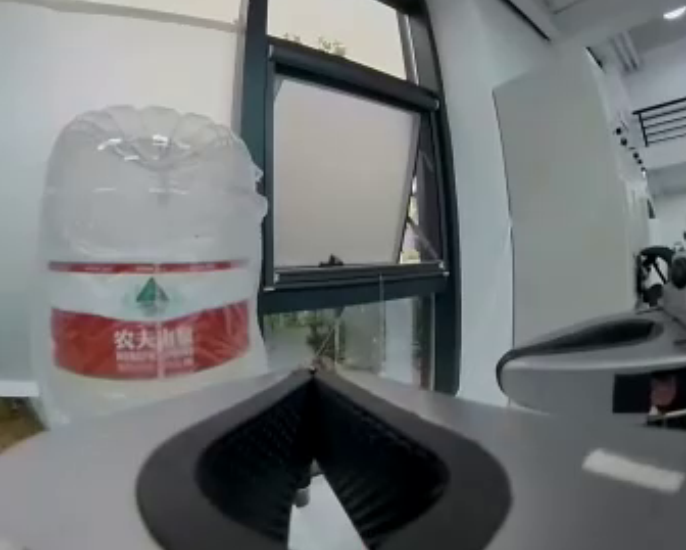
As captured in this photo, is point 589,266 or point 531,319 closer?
point 589,266

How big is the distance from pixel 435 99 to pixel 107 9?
139.9 centimetres

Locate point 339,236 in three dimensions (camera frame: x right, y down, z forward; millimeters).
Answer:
(-11, -151, 1195)

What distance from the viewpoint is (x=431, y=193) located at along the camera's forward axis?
54.23 inches

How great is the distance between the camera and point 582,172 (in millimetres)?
871

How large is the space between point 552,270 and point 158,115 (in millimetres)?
1212

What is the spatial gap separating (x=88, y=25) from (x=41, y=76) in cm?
22.9

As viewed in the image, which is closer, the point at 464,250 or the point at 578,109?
the point at 578,109

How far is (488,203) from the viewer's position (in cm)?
118.9

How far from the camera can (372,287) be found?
1130 mm

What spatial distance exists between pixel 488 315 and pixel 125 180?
51.37 inches

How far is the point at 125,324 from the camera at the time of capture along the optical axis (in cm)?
22.1

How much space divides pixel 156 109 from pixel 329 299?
852 millimetres

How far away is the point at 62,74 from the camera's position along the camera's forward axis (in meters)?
0.563

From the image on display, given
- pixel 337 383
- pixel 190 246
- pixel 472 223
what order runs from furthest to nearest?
pixel 472 223, pixel 190 246, pixel 337 383

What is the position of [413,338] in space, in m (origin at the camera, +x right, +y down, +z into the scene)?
(0.343, 0.312, 1.511)

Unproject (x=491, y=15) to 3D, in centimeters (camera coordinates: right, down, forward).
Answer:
(81.0, -130.3, 118.6)

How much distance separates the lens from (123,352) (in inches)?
8.72

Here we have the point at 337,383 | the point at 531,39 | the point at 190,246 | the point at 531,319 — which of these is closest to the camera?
the point at 337,383

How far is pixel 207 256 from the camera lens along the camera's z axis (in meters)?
0.263

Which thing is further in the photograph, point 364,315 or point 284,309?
point 364,315

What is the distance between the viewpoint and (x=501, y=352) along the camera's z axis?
3.896ft

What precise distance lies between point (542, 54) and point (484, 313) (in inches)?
71.17
